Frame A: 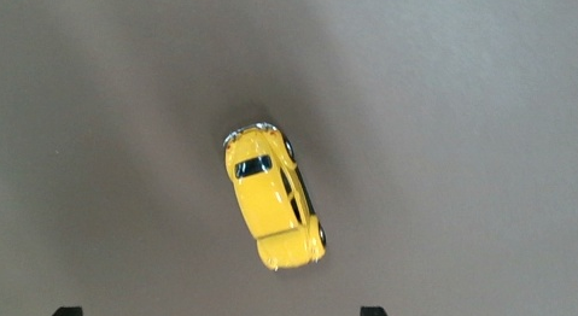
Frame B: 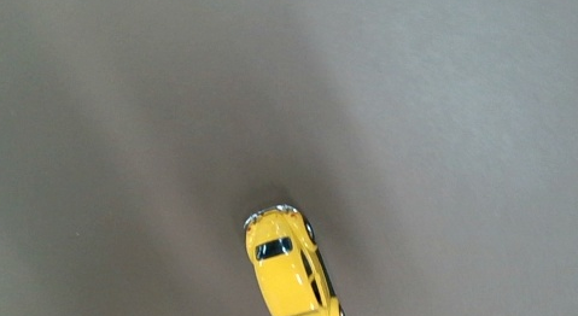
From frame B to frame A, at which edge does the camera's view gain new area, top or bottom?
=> Bottom
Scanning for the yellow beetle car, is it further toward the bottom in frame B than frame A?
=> Yes
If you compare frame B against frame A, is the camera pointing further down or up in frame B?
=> Up
